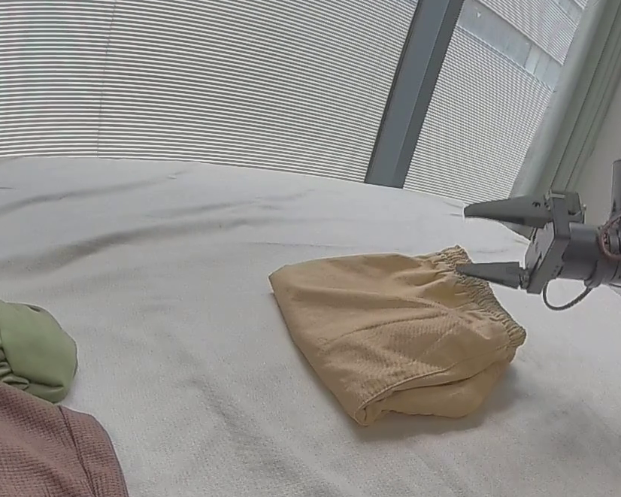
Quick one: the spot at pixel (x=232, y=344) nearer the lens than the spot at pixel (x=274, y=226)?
yes
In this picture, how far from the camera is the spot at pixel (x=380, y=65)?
1.48 m
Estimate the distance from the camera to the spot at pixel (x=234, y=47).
1.24 m
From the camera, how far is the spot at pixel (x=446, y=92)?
1.51 m
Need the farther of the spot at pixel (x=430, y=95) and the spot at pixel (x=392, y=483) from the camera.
the spot at pixel (x=430, y=95)
